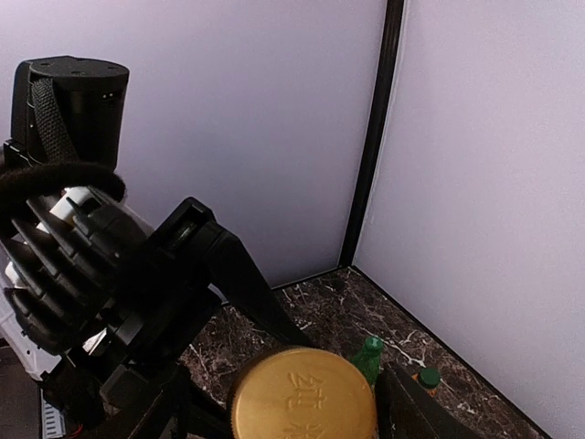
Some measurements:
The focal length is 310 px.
### With a left-right mirroring error, which side of the gripper would the green bottle at (366, 360) show up on in the camera image, right or left?
left

### Which direction, right or left, do you sweep the green bottle at (366, 360) to get it closer to the gripper, as the camera sees it?
left

### A robot reported the green bottle at (366, 360) as the more distant object compared with the gold cap at (302, 392). Was that report accurate?
yes

### If pixel size alone were used to judge real size, would that method overestimate or underestimate the gold cap at (302, 392) relative to the green bottle at (366, 360)?
overestimate

